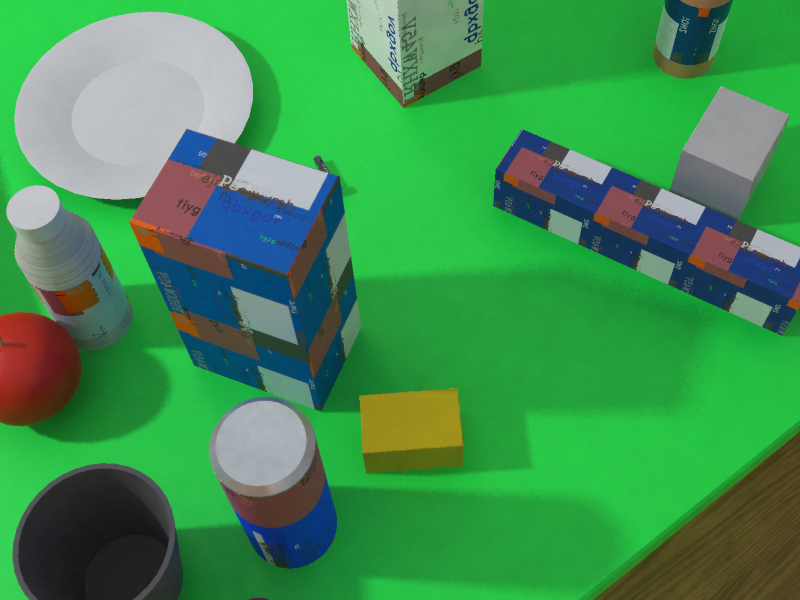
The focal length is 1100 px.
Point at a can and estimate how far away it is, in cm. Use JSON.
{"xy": [275, 480], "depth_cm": 53.4}
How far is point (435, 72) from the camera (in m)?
0.803
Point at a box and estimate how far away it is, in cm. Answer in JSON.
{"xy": [728, 153], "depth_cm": 71.6}
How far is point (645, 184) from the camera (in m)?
0.719
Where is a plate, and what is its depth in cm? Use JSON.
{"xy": [129, 101], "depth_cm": 82.1}
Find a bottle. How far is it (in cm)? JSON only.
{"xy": [68, 269], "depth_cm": 64.4}
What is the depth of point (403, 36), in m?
0.750
